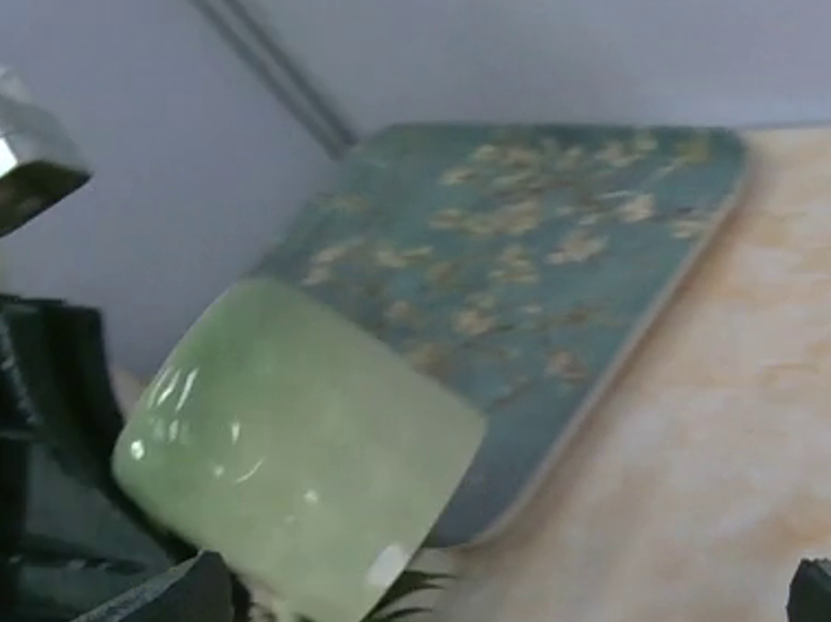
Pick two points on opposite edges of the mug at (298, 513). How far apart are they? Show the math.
True span ≈ 8.8 cm
Endpoints: (138, 403), (394, 580)
Span in pixels = √((394 - 138)² + (580 - 403)²) = 311 px
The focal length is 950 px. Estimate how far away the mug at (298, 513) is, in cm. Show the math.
Depth = focal length · true span / span in pixels = 950 · 8.8 / 311 = 26.9 cm
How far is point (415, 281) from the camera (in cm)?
68.5
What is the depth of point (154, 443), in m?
0.267
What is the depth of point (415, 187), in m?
0.771
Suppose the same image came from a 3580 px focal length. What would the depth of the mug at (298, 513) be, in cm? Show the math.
Depth = focal length · true span / span in pixels = 3580 · 8.8 / 311 = 101.3 cm
